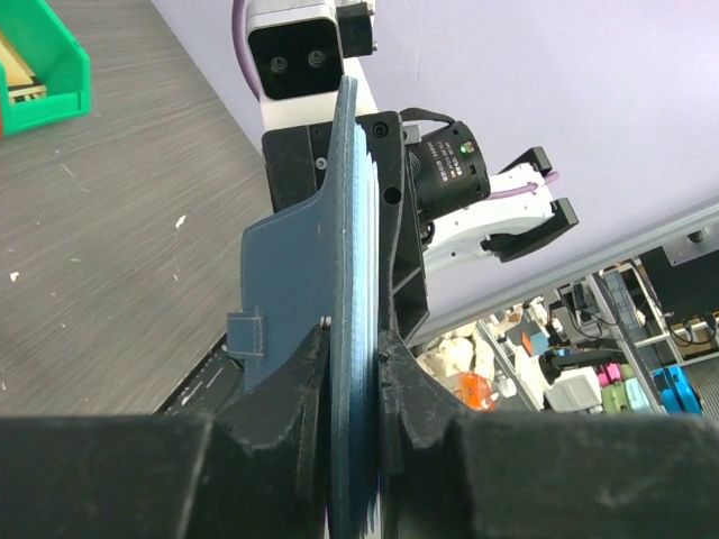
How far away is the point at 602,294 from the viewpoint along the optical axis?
98.1cm

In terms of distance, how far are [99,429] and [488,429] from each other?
0.027 m

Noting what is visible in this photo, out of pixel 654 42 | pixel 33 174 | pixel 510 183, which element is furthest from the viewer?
pixel 654 42

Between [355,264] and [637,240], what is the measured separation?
0.822 m

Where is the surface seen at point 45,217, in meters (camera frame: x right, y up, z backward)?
(-0.329, 0.055, -0.505)

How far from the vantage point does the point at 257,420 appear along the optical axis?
0.249 ft

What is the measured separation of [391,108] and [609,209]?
403mm

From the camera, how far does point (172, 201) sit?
2.189ft

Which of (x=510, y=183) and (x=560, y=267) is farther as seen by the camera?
(x=560, y=267)

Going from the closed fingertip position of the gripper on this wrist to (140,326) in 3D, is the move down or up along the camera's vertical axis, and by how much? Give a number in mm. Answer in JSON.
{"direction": "down", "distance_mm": 45}

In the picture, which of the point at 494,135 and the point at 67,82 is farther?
the point at 494,135

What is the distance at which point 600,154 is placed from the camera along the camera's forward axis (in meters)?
0.774

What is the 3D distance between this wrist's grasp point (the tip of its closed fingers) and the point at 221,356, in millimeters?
514

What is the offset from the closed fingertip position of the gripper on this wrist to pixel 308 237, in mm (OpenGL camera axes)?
(-15, 30, -16)

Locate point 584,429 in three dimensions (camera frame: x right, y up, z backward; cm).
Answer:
(1.6, -1.1, -3.4)

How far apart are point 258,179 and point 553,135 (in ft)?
1.642

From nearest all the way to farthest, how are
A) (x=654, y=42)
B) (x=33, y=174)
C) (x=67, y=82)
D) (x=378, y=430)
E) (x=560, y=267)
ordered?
(x=378, y=430), (x=33, y=174), (x=67, y=82), (x=654, y=42), (x=560, y=267)

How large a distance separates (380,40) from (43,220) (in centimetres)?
55.6

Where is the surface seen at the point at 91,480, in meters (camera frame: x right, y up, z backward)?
(-0.017, -0.014, -0.031)

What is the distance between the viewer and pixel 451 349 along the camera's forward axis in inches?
39.60

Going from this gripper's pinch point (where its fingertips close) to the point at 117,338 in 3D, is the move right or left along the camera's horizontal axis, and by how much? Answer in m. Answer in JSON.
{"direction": "left", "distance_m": 0.256}

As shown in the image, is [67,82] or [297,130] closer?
[297,130]

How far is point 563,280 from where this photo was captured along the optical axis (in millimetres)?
866

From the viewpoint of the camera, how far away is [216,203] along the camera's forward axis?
740 mm

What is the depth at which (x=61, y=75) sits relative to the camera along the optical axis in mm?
550

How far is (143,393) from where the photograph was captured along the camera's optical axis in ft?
1.679

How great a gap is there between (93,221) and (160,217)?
3.76 inches
